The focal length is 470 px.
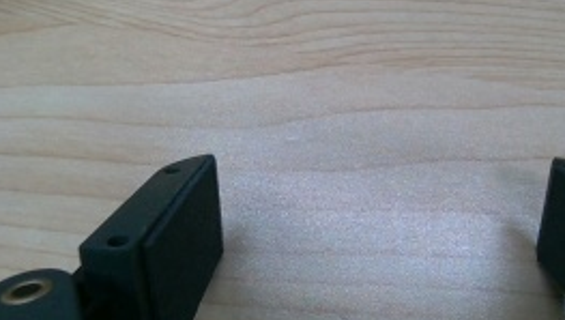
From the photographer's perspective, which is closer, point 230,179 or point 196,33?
point 230,179

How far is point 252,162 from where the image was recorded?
0.383 ft

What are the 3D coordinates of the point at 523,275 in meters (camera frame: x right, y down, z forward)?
(0.053, 0.026, 0.096)

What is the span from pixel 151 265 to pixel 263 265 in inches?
1.60

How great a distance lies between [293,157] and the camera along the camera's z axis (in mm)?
116

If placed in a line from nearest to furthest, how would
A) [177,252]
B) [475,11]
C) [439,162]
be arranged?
[177,252], [439,162], [475,11]

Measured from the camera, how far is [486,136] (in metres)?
0.11

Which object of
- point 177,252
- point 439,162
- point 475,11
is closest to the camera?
point 177,252

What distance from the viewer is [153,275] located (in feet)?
0.22

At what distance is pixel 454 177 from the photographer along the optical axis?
109mm

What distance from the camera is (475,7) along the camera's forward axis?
13.5 cm

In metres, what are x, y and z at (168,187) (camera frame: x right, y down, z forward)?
(-0.018, 0.005, 0.080)

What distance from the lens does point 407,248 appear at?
0.10 meters

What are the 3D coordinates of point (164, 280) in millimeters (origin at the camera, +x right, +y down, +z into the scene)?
(-17, 18, 70)

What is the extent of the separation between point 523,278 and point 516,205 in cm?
1.8

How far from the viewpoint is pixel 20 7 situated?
0.15m

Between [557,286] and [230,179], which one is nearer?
[557,286]

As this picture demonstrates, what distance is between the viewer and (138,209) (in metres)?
0.07

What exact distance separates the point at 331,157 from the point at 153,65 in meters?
0.06

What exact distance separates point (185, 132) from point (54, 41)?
0.05 m

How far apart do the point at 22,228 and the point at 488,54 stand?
0.13 m

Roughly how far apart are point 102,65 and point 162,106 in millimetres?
24

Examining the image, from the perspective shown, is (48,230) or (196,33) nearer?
(48,230)
